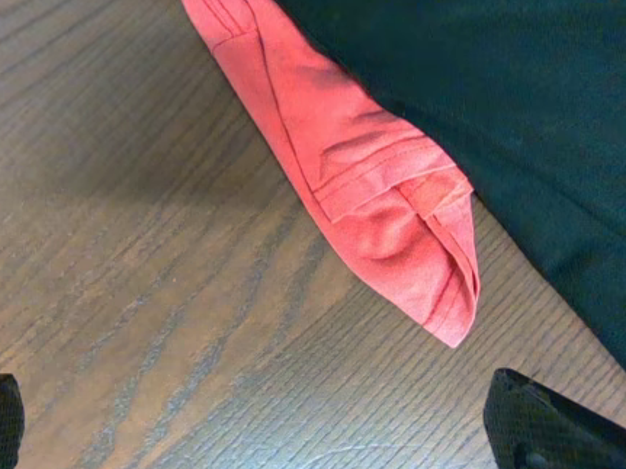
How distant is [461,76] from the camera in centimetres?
23.8

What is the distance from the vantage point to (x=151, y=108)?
241mm

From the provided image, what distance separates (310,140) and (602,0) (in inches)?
6.35

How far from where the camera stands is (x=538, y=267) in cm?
23.9

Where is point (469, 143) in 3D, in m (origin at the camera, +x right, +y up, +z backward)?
(0.071, 0.042, -0.228)

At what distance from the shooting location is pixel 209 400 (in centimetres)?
22.1

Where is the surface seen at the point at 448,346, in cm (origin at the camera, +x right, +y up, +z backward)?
(6.3, -5.3, -23.2)

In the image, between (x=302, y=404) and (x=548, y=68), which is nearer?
(x=302, y=404)

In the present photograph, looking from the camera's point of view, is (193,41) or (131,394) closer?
(131,394)

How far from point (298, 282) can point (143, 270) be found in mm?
78

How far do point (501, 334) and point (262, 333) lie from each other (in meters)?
0.113

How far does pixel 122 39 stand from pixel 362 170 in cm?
14.9

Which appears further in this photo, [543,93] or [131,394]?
[543,93]

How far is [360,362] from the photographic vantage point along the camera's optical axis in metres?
0.228

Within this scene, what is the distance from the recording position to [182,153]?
238mm

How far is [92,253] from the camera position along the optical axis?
228mm

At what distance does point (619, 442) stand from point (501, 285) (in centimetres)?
17.4

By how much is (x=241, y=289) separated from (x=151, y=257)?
1.91 inches

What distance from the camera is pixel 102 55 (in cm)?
24.4

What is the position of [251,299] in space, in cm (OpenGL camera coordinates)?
(-3.0, -3.2, -23.0)

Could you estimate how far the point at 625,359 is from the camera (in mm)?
234
